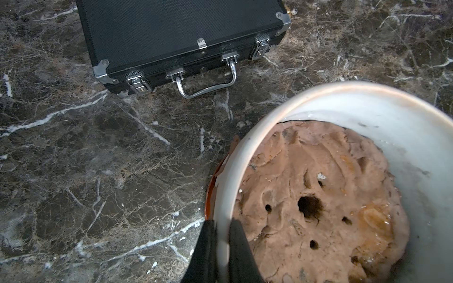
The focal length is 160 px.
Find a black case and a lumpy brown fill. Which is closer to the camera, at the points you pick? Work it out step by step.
Black case: at (153, 41), depth ~ 22.1 cm
Lumpy brown fill: at (320, 212), depth ~ 14.1 cm
Depths: 14.1 < 22.1
Closer: lumpy brown fill
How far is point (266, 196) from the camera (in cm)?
13.8
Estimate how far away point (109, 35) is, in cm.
21.8
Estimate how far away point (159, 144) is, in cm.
25.7
